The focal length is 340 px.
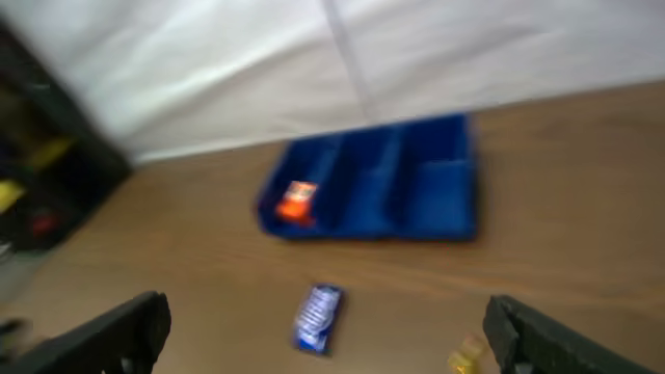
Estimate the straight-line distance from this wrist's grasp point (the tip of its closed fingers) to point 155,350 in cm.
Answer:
5.0

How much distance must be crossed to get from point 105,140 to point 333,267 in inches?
35.63

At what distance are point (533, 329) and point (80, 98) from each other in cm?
113.6

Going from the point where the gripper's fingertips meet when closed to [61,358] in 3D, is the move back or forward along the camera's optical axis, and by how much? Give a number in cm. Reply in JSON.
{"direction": "back", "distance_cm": 3.9}

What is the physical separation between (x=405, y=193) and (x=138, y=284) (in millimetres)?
505

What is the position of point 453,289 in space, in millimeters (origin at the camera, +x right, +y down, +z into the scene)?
(135, 109, 373)

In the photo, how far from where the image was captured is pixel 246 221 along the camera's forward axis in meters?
0.613

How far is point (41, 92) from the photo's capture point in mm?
854

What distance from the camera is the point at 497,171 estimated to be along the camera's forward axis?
0.461 m

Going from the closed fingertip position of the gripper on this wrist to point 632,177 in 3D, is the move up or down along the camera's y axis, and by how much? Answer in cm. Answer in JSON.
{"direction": "up", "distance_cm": 4.5}

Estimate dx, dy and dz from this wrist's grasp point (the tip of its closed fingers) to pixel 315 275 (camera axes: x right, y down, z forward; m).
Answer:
(-0.021, 0.086, 0.364)

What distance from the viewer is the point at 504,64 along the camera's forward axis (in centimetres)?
49.8

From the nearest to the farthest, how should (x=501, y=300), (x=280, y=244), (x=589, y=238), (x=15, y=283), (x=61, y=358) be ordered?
(x=61, y=358)
(x=501, y=300)
(x=589, y=238)
(x=280, y=244)
(x=15, y=283)

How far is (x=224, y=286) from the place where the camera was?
52.1cm

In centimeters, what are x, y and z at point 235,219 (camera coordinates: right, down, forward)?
(-17.7, 5.5, 63.3)

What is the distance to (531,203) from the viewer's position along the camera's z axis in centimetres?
40.7

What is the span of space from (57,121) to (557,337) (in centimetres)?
114.3

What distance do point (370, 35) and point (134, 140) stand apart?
0.777m

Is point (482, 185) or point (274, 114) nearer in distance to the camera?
point (482, 185)

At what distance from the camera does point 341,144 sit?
20.65 inches

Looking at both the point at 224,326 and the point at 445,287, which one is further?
the point at 224,326

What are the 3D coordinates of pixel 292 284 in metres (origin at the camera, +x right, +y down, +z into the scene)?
(-0.053, 0.130, 0.470)

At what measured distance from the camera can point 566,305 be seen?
0.316m

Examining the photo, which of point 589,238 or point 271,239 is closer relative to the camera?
point 589,238

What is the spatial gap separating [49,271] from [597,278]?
1034mm

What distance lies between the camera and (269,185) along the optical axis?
1.723 ft

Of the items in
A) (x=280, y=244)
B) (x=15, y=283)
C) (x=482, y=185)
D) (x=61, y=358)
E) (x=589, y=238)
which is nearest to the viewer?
(x=61, y=358)
